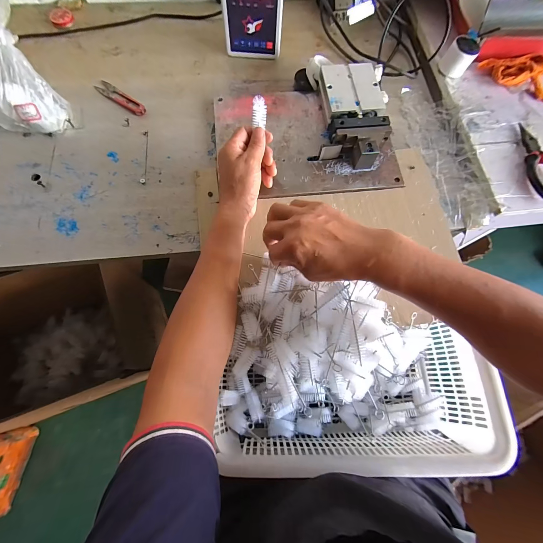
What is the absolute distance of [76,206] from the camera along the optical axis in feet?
1.464

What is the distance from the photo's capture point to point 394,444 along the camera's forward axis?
387 mm

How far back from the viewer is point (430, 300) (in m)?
0.264

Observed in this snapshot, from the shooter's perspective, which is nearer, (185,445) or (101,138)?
(185,445)

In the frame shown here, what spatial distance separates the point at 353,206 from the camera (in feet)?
1.494

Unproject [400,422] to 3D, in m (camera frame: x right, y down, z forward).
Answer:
(0.209, 0.244, 0.433)

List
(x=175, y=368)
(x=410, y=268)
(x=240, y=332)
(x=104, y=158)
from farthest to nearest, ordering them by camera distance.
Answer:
(x=104, y=158), (x=240, y=332), (x=175, y=368), (x=410, y=268)

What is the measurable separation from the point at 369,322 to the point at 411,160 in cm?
33.4

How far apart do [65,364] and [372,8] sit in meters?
1.181

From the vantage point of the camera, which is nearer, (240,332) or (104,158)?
(240,332)

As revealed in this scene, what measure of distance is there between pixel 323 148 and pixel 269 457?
47.2 cm

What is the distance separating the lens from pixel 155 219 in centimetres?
44.2

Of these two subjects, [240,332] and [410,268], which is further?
[240,332]

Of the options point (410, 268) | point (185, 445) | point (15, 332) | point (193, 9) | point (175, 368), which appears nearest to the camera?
point (185, 445)

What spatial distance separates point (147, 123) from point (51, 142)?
17.2cm

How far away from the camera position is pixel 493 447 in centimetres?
35.3

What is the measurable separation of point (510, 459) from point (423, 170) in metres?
0.446

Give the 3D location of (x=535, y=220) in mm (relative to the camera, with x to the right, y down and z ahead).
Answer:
(616, -120, 627)

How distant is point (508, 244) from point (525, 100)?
1.174 meters

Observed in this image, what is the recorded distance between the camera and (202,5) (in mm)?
620

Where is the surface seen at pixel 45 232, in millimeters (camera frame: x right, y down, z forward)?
(-363, -63, 430)

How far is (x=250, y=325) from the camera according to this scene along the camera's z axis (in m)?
0.362

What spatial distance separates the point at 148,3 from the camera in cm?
60.7
